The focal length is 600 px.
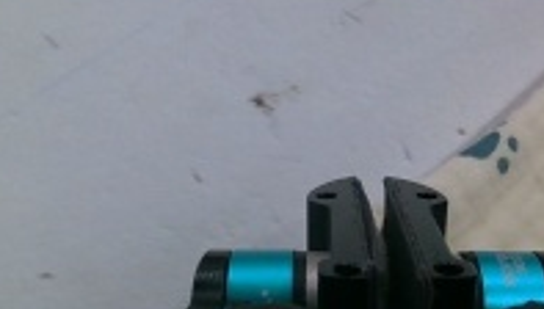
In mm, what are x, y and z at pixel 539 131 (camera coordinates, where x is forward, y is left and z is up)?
(154, -71, 6)

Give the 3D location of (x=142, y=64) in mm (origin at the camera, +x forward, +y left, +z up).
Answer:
(161, 33, 23)

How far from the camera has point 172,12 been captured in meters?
0.173

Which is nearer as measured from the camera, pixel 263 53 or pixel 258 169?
pixel 258 169

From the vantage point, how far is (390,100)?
0.159 m

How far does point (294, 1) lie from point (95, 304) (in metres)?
0.102

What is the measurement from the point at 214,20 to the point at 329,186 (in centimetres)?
8.0

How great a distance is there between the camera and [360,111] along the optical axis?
0.156m

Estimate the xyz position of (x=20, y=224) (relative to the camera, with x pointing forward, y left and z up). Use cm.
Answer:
(13.3, 5.4, -1.6)

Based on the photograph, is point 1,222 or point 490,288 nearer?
point 490,288

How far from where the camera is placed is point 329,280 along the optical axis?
7.8 cm

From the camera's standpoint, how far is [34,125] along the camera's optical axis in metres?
0.149

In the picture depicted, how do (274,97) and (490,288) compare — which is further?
(274,97)

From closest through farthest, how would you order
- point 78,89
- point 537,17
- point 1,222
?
1. point 1,222
2. point 78,89
3. point 537,17

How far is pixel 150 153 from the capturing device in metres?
0.146

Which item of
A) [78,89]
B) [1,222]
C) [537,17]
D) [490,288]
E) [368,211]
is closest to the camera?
[490,288]

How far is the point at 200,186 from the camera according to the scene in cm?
14.1

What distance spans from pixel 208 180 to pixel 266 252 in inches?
2.19

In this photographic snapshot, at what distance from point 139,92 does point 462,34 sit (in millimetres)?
93

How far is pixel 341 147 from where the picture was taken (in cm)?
15.0

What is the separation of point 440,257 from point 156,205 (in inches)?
2.98

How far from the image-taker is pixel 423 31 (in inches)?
6.88
